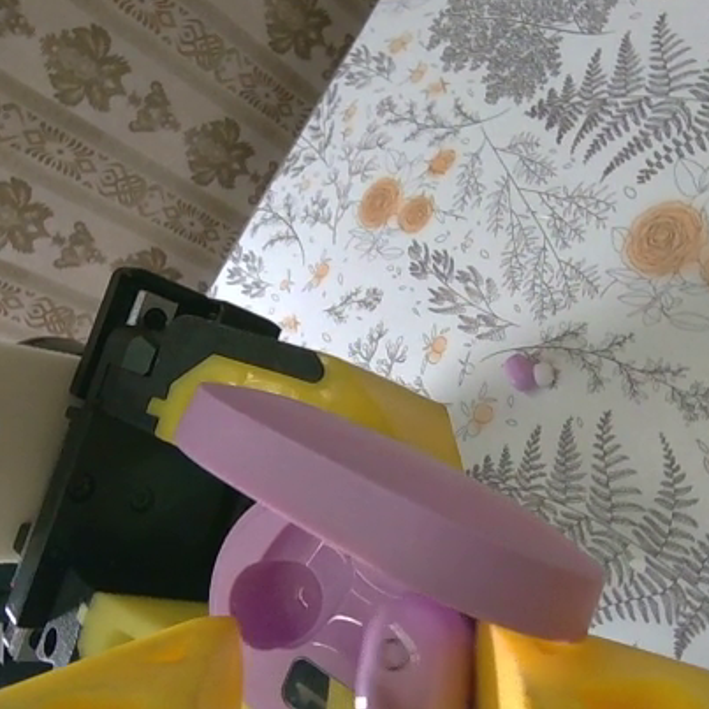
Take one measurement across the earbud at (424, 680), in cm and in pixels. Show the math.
Actual size ≈ 1.6 cm
Edges: (356, 671), (472, 687)
Size in pixels = √((472 - 356)² + (687 - 671)²) = 117 px
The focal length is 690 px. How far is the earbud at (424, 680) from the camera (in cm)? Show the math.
Depth = focal length × actual size / size in pixels = 690 × 1.6 / 117 = 9.4 cm
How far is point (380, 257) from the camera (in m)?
0.483
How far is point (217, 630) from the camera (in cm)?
8.4
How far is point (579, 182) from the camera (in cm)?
38.9
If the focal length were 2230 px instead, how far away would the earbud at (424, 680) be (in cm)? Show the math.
Depth = focal length × actual size / size in pixels = 2230 × 1.6 / 117 = 30.5 cm
